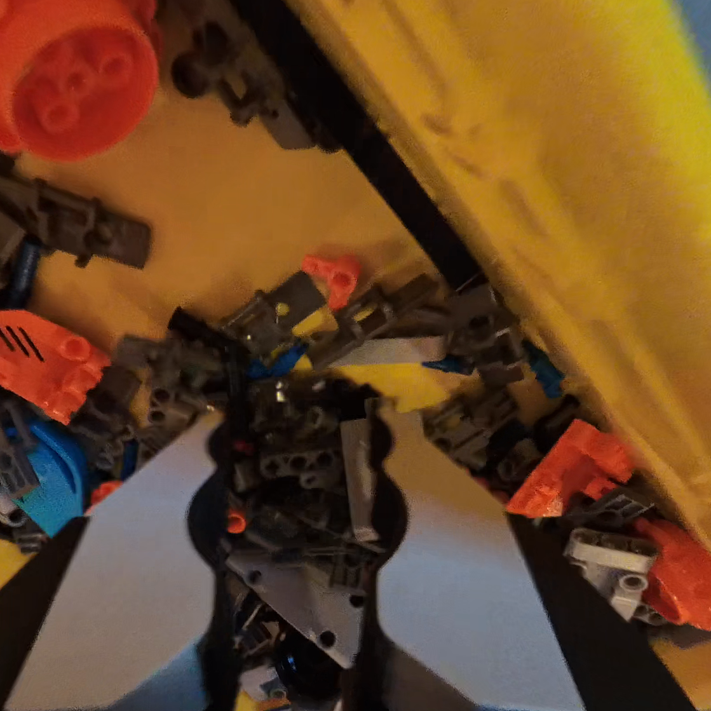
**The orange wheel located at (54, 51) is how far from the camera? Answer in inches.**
3.8 inches

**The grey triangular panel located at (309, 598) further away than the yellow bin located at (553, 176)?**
Yes

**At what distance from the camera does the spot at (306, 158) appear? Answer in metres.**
0.133 metres

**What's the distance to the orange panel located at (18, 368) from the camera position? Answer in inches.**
5.4 inches

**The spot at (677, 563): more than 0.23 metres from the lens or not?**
No

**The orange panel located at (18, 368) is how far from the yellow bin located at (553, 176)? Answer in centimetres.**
14.0 centimetres

